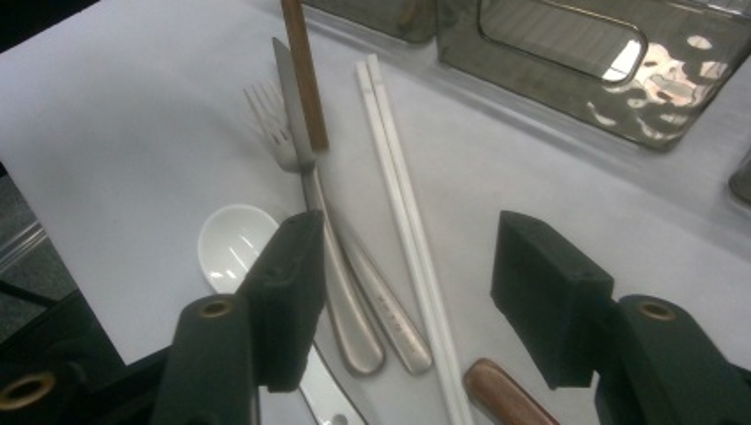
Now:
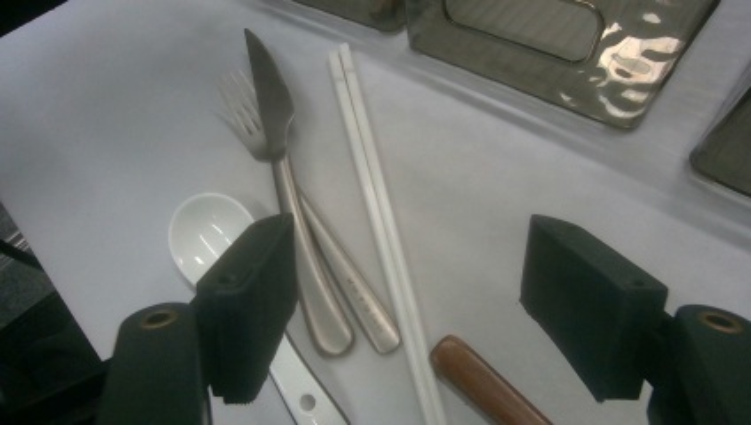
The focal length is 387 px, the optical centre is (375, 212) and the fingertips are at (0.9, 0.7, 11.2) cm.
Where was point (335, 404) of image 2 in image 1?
[366, 423]
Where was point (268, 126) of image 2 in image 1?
[296, 136]
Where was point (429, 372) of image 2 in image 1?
[462, 396]
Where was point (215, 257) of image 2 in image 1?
[244, 270]
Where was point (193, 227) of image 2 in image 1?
[223, 239]
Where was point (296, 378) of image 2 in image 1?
[328, 397]
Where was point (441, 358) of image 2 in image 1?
[475, 381]
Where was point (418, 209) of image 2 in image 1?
[449, 226]
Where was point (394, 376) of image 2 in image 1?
[425, 397]
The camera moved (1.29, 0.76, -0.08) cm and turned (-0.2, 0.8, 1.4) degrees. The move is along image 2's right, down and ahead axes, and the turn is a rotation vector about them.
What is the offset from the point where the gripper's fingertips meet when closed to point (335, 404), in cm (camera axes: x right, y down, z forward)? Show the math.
In image 1: (366, 423)
Lens distortion: small
With the camera's turn undone = (366, 423) rotated by (0.2, -0.8, -1.4) degrees = (366, 422)
Shift in x = 366 - 335 = 31 px
Pixels from centre = 366 - 375 = -9 px
Depth = (focal length * move right - pixels from centre * move ahead) / shift = (387 * 1.29 - (-9) * (-0.08)) / 31 = (499.23 - 0.72) / 31 = 498.51 / 31 = 16.1 cm
Right of the camera = (x - centre x) * depth / focal length = (335 - 375) * 16.1 / 387 = -1.7 cm
Down from the camera = (y - centre y) * depth / focal length = (404 - 212) * 16.1 / 387 = 8.0 cm
Offset = (right, down, depth) - fingertips = (-1.7, 8.0, 16.1) - (0.9, 0.7, 11.2) = (-2.6, 7.3, 4.9) cm
Is that point where the fingertips would close? no
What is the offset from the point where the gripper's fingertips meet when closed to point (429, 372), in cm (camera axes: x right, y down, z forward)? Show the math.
In image 1: (462, 396)
Lens distortion: small
With the camera's turn undone = (462, 396) rotated by (0.2, -0.8, -1.4) degrees = (461, 392)
Shift in x = 461 - 429 = 32 px
Pixels from centre = 461 - 375 = 86 px
Depth = (focal length * move right - pixels from centre * move ahead) / shift = (387 * 1.29 - 86 * (-0.08)) / 32 = (499.23 - (-6.88)) / 32 = 506.11 / 32 = 15.8 cm
Right of the camera = (x - centre x) * depth / focal length = (429 - 375) * 15.8 / 387 = 2.2 cm
Down from the camera = (y - centre y) * depth / focal length = (372 - 212) * 15.8 / 387 = 6.5 cm
Offset = (right, down, depth) - fingertips = (2.2, 6.5, 15.8) - (0.9, 0.7, 11.2) = (1.3, 5.8, 4.6) cm
Is that point where the fingertips would close? no
